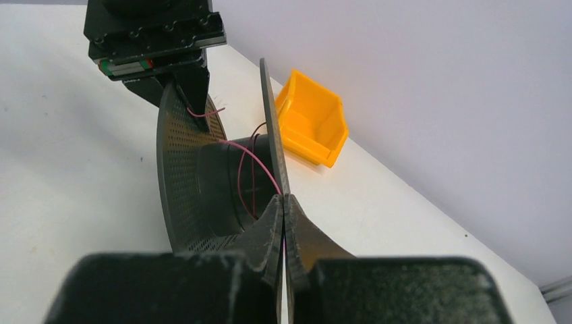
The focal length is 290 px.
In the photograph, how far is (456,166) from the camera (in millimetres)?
642

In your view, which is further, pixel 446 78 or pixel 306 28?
pixel 306 28

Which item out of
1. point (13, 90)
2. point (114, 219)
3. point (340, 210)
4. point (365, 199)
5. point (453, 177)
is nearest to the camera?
point (114, 219)

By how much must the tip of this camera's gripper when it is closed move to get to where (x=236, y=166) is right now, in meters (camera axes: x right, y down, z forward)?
(-0.037, -0.016, 0.072)

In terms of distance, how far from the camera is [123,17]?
0.557 feet

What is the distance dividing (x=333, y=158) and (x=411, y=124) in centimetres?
25.6

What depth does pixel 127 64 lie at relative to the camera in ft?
0.57

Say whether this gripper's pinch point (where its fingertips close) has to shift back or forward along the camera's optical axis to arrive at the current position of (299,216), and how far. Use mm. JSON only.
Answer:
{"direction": "back", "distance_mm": 40}

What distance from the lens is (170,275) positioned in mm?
31

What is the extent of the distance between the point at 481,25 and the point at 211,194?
570 mm

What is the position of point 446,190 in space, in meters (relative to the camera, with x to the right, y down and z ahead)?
(0.372, 0.061, 0.674)

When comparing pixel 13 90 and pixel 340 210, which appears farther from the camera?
pixel 340 210

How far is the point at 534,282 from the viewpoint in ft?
2.29

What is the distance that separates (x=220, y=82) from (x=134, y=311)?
1.823 ft

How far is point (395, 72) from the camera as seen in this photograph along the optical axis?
602 millimetres

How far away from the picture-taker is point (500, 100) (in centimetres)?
55.6

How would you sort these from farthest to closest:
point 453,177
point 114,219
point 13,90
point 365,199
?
point 453,177 > point 365,199 > point 13,90 > point 114,219

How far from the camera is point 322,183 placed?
502 mm

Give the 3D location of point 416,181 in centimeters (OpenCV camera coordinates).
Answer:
(30.8, 4.1, 68.9)

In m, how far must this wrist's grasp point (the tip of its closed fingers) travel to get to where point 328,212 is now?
0.32

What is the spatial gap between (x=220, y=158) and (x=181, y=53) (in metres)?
0.08

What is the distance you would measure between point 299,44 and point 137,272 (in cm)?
67.6

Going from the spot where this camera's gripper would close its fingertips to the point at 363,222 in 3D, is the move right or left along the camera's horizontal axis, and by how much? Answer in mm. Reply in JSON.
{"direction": "right", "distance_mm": 131}

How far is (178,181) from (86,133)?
0.663ft

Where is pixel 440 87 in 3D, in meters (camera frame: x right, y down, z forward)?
(0.310, -0.156, 0.585)

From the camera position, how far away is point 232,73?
0.60 meters

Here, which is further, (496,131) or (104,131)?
(496,131)
